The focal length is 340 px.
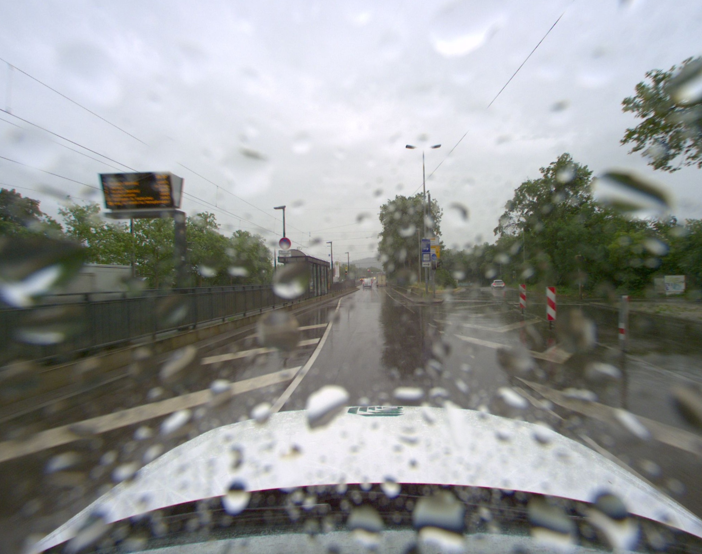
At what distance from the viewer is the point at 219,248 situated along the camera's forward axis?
190 ft

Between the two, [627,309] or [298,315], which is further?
[298,315]

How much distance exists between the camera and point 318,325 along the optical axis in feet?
38.1

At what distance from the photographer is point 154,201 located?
7.93m

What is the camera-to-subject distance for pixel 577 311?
30.7ft

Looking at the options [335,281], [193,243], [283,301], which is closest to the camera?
[283,301]

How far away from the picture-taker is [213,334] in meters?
8.69

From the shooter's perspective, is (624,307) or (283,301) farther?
(283,301)

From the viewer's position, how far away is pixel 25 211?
35519 mm

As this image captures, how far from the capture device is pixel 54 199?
116ft

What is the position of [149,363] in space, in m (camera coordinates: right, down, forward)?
(-3.42, 1.45, 5.96)

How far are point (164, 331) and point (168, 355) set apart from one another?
735mm

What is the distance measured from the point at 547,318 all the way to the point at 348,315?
47735 mm

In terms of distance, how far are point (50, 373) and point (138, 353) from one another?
5.13 ft

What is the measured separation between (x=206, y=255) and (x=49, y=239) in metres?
22.2

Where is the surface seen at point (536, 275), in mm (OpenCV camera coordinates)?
(22168, -157, 38616)

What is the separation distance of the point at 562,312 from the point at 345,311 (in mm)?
48025

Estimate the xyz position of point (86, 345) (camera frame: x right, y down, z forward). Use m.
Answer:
(-3.93, 1.01, 5.27)

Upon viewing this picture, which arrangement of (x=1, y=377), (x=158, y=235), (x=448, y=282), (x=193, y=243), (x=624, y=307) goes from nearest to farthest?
(x=1, y=377) < (x=624, y=307) < (x=158, y=235) < (x=193, y=243) < (x=448, y=282)

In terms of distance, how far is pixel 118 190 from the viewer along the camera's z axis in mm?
8033

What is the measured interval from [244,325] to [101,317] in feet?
16.6

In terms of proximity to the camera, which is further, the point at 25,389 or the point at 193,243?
the point at 193,243

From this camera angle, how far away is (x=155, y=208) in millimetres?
8008
